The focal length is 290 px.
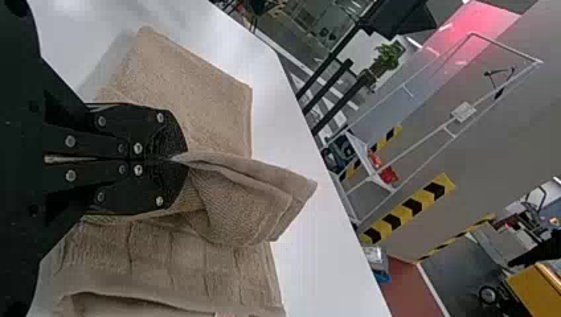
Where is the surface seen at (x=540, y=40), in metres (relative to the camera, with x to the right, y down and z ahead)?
(1.625, -0.745, 1.815)

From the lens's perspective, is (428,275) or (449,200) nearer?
(449,200)

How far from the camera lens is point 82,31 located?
1.110 ft

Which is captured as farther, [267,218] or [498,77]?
[498,77]

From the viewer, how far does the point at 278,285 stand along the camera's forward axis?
0.830 ft

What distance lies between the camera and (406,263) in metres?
2.661

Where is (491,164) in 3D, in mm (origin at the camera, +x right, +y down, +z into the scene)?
(1367, 48, 1882)

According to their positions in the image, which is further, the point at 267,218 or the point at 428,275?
the point at 428,275

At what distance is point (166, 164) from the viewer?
0.178 m

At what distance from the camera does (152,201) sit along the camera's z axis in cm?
17.0

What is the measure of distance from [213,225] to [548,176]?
2752mm

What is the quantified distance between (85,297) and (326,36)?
358.34 inches

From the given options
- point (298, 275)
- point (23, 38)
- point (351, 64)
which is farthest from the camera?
point (351, 64)

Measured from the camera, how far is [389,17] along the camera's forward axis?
2024 millimetres

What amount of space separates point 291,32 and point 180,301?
8.700m

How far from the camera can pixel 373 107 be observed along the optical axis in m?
2.570

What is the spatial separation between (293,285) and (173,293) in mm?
122

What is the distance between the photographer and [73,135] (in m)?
0.116

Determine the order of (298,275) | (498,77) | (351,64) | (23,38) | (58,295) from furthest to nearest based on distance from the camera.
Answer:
1. (351,64)
2. (498,77)
3. (298,275)
4. (58,295)
5. (23,38)

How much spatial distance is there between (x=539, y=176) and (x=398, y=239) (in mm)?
1100

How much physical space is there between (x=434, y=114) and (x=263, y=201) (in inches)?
92.40

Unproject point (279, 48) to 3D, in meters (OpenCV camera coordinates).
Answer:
(-0.101, -2.272, 5.962)

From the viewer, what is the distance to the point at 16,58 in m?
0.095
